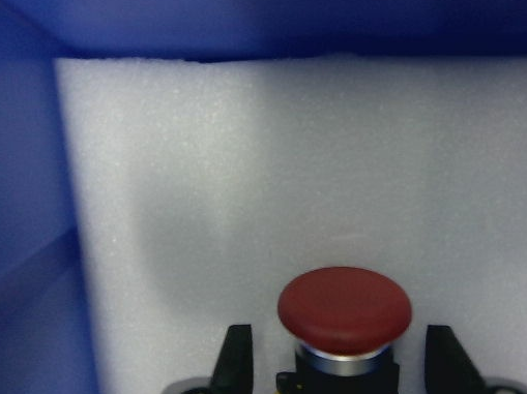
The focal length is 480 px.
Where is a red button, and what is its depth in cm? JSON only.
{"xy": [348, 311], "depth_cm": 12.9}
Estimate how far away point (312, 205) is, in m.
0.153
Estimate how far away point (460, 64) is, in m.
0.144
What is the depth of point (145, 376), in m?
0.166
